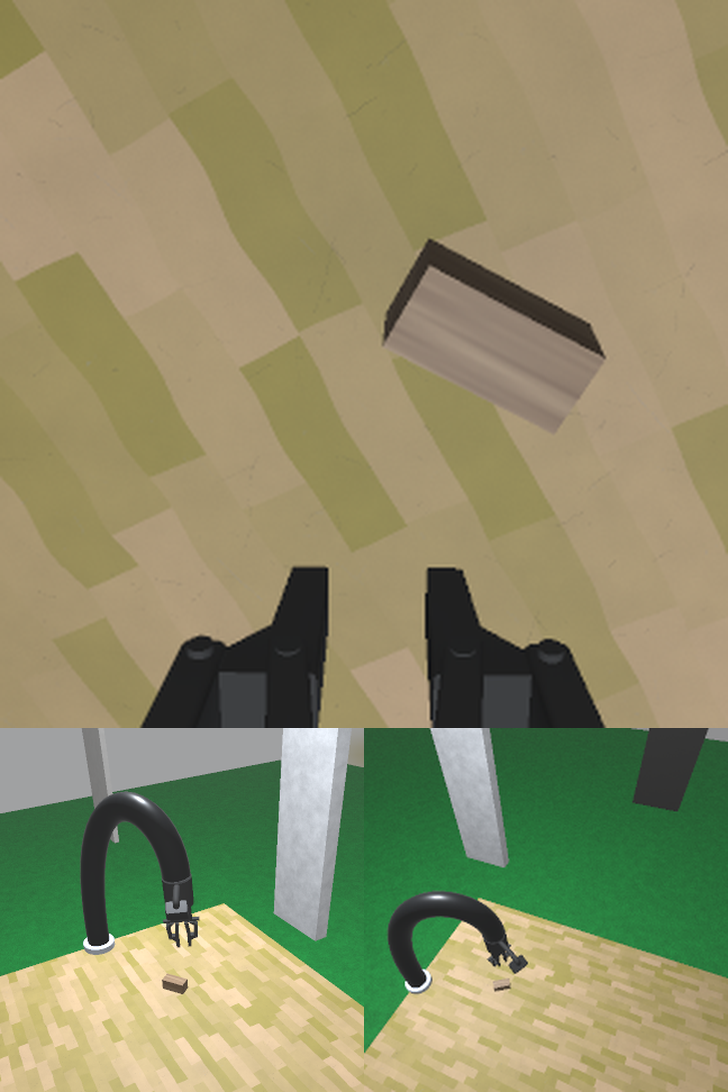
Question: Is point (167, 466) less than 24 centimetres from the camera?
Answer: no

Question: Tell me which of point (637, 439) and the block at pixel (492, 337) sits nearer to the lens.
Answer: the block at pixel (492, 337)

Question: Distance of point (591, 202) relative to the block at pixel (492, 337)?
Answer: 5.2 centimetres

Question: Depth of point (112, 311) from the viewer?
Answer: 29.7 centimetres

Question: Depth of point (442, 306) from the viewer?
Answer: 26.0 centimetres

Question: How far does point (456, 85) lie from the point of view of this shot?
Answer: 26.3 centimetres

